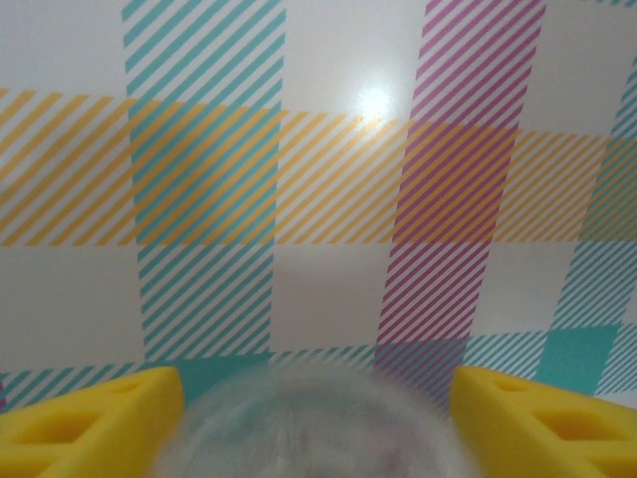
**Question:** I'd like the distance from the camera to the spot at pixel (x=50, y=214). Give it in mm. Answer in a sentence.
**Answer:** From the lens, the spot at pixel (x=50, y=214) is about 227 mm away.

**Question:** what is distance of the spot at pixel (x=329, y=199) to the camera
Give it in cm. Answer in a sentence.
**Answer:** Looking through the camera, the spot at pixel (x=329, y=199) is about 26.7 cm away.

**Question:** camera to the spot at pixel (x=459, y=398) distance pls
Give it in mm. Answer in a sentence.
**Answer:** From the viewpoint of this photo, the spot at pixel (x=459, y=398) is 89 mm away.

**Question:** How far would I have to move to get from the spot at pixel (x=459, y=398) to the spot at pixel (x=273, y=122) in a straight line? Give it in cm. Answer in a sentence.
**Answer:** The vector from the spot at pixel (x=459, y=398) to the spot at pixel (x=273, y=122) has a length of 19.6 cm.

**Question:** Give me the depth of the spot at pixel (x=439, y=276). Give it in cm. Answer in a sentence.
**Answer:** The estimated depth of the spot at pixel (x=439, y=276) from the camera is 31.0 cm.

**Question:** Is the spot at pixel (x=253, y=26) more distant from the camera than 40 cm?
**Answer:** no

